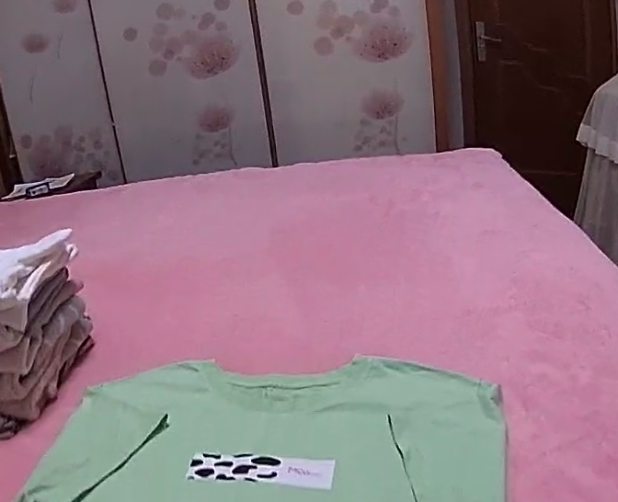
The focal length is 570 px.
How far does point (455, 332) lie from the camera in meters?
0.67

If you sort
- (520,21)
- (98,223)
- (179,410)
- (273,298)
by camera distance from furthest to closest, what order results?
(520,21) > (98,223) > (273,298) > (179,410)

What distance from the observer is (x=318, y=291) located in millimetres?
826

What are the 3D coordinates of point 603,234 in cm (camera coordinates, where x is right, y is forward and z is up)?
(102.9, 180.0, 11.4)

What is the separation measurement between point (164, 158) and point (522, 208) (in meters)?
1.78

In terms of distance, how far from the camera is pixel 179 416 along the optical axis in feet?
1.85

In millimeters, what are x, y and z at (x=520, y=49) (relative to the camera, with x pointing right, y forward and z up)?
(1103, 2721, 1123)

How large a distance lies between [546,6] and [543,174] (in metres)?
0.94

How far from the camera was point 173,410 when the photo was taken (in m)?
0.57

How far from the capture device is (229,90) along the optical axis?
2357 mm

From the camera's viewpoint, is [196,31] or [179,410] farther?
[196,31]

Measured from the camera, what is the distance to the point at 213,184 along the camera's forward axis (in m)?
1.62

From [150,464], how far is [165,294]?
1.397 ft

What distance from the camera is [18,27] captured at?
2309 mm

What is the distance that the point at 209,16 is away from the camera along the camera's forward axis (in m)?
2.25

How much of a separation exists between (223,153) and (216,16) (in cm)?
62.0

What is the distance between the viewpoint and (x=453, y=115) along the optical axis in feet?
8.61

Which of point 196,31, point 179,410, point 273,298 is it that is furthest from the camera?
point 196,31

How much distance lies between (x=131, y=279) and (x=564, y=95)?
2632 mm

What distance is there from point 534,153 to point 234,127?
5.255 ft

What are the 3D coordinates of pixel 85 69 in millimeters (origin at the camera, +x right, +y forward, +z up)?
(-979, 2369, 888)

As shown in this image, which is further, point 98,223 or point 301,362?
point 98,223
